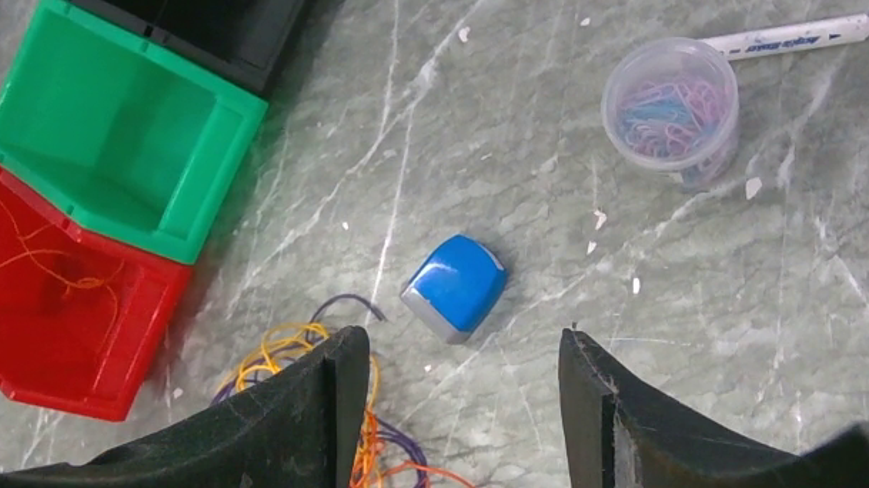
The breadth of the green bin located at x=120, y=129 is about 120 millimetres.
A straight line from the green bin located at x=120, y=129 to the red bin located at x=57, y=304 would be 152 millimetres long.
